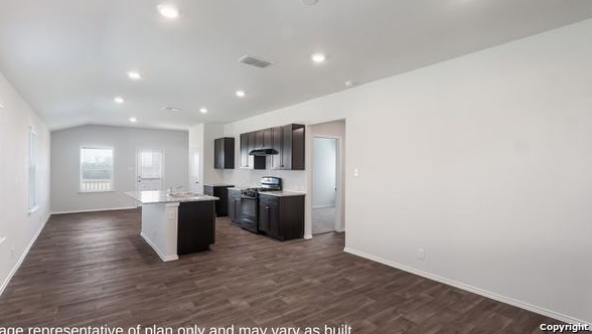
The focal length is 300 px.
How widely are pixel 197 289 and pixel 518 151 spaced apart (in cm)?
382

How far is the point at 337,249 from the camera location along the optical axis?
5.15 meters

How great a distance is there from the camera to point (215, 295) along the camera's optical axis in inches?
131

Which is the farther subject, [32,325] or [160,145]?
[160,145]

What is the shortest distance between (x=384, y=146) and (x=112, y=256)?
15.1 ft

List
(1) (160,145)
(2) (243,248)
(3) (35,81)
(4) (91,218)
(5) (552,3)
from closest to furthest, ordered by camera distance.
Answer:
(5) (552,3) < (3) (35,81) < (2) (243,248) < (4) (91,218) < (1) (160,145)

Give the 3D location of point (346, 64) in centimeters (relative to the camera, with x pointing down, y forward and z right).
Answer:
(-130, 373, 64)

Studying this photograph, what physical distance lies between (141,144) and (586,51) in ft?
35.6

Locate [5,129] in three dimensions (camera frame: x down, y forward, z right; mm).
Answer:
(-456, 3554, -3493)

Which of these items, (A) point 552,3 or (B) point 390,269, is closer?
(A) point 552,3

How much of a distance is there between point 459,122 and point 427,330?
7.60 feet

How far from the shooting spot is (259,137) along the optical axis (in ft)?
22.9

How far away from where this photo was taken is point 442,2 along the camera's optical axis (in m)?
2.30

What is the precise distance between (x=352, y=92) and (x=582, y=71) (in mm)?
2792

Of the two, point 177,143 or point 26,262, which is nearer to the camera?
point 26,262

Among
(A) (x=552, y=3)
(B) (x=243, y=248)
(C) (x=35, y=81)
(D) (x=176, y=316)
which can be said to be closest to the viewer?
(A) (x=552, y=3)

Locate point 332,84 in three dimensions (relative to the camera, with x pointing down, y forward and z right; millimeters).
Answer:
(-1306, 4630, 576)

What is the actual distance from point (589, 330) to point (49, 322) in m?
4.83

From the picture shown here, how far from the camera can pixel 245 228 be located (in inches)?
267

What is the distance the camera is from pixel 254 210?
253 inches

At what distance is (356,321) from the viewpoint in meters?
2.78

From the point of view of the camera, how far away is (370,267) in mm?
4268

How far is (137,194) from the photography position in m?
5.62
